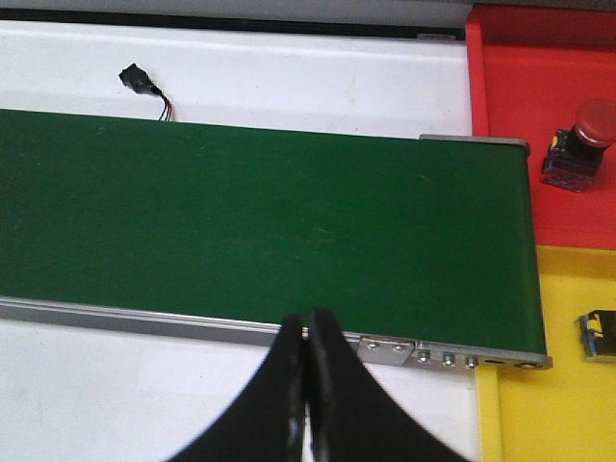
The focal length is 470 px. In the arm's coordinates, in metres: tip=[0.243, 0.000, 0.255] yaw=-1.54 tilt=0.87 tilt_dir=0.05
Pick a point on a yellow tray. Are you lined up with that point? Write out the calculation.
Yellow tray: at (554, 414)
Going straight down, the gripper lands at: (323, 427)
Error right in the image ≈ 0.156 m
Error up in the image ≈ 0.013 m
Image right, in the arm's axes = (cos(yaw), sin(yaw)) = (cos(-1.54), sin(-1.54)) = (0.031, -1.000)
Image up, in the arm's axes = (-sin(yaw), cos(yaw)) = (1.000, 0.031)
Move = error right × image right + error up × image up = 0.156 × (0.031, -1.000) + 0.013 × (1.000, 0.031) = (0.018, -0.156) m
New position = tip + move = (0.243, 0.000) + (0.018, -0.156) = (0.261, -0.156) m
Length of the move = √(0.018² + (-0.156)²) = 0.157 m
Lined up (within 0.02 m)? 0.157 ≥ 0.02, so no
